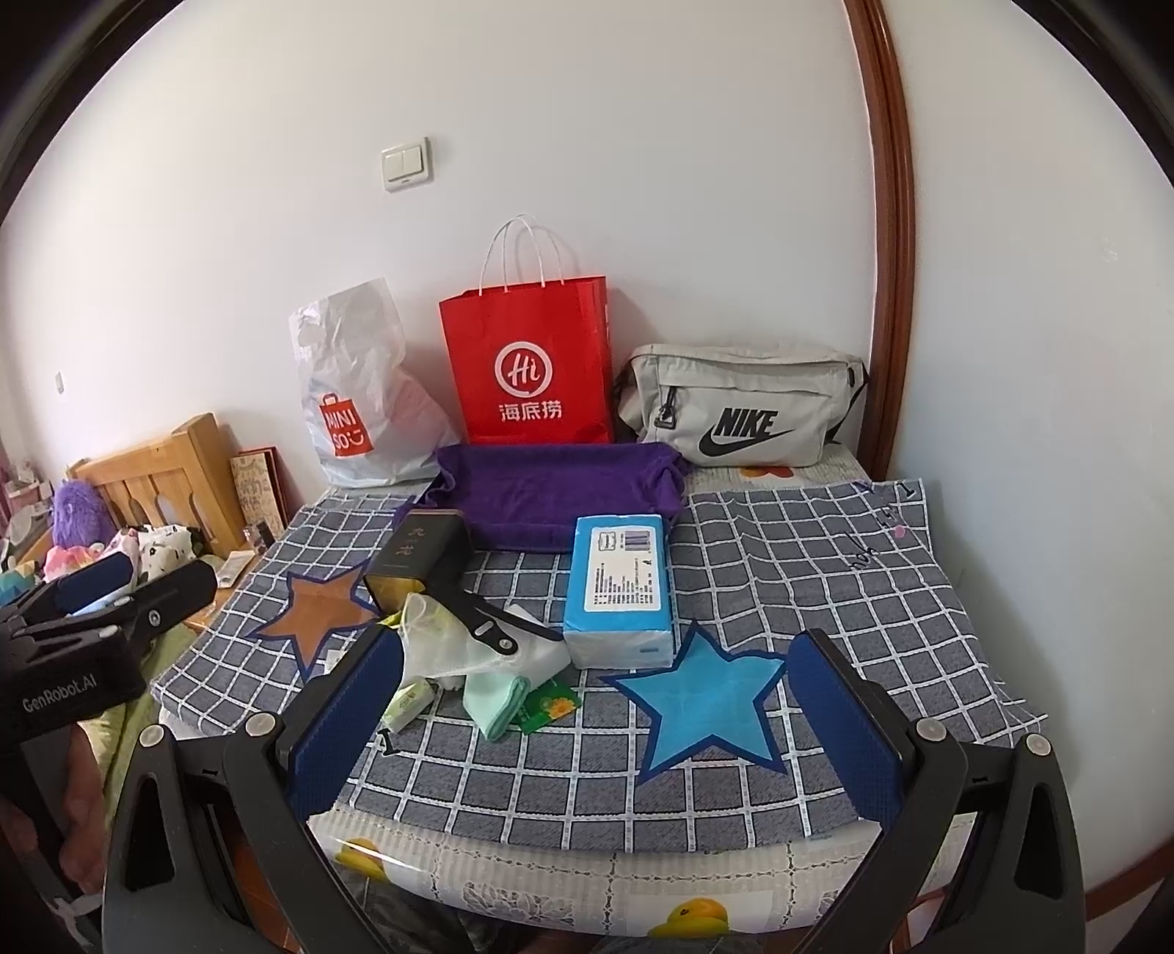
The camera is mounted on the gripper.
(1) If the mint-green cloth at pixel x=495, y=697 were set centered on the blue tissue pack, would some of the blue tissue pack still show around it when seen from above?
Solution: yes
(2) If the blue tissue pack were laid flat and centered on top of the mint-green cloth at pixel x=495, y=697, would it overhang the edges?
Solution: yes
